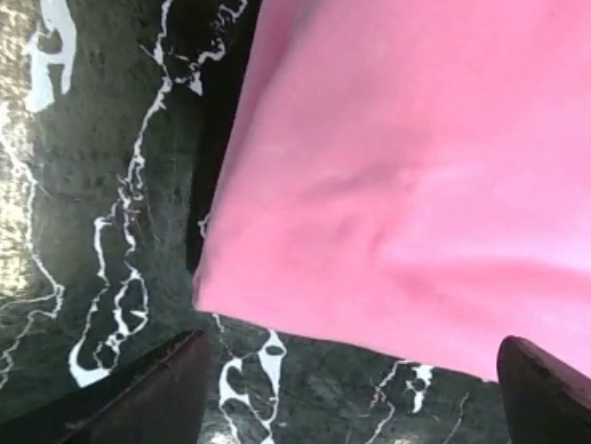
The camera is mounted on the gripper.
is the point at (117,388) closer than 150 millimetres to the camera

yes

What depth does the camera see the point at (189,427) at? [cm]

13.7 centimetres

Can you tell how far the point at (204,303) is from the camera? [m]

0.201 metres

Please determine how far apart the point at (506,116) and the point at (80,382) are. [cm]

17.7 centimetres

